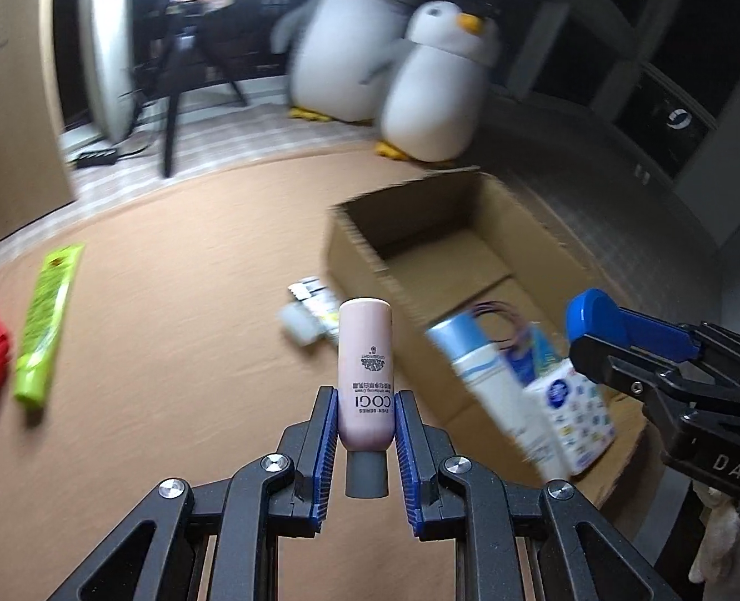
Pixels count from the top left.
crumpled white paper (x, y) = Not found
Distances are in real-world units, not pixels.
the spot at (464, 138) distance from the spot at (465, 80) = 3 inches
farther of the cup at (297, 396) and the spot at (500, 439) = Can't see any cup
distance camera to the spot at (363, 539) = 7 inches
pixel of the pink COGI tube = (365, 367)
